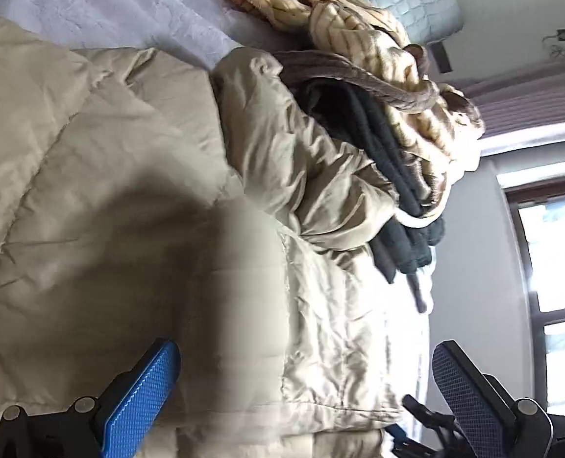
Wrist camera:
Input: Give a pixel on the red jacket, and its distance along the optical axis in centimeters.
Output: Not in frame.
Input: Does the photo show a beige quilted puffer jacket?
Output: Yep.
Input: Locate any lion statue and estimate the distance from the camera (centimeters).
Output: Not in the image.
Input: What's the range from the camera to the surface at (143, 452) (centimeters)? Leave out the unit.
Output: 11.6
Input: At which pixel can you see a dark folded garment, and how far away, in centimeters?
Output: (379, 154), 38.6 centimetres
Input: how far away is the surface at (132, 438) from the surface at (193, 145)
Measure in centimeters. Leave out the unit.
Output: 15.7
Input: Point to the cream striped garment.
Output: (350, 22)
